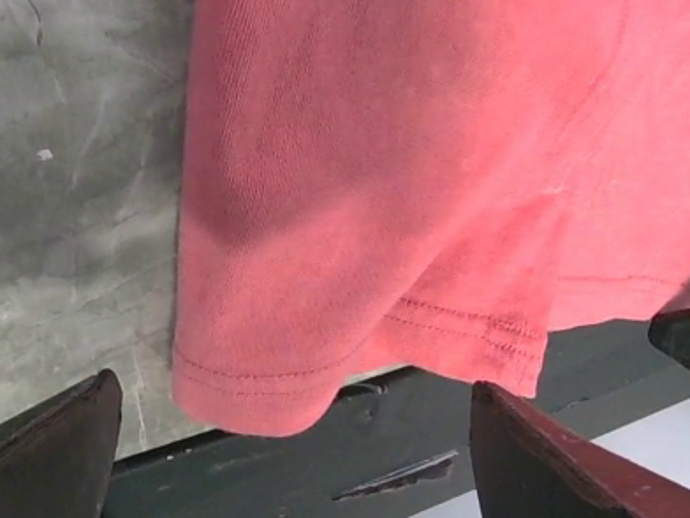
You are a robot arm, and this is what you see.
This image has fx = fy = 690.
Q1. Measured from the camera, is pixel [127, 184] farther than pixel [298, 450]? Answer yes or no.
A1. No.

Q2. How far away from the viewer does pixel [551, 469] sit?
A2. 9.4 cm.

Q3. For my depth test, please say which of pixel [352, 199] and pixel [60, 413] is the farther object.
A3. Pixel [352, 199].

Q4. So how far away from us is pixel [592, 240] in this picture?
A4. 24.2 cm.

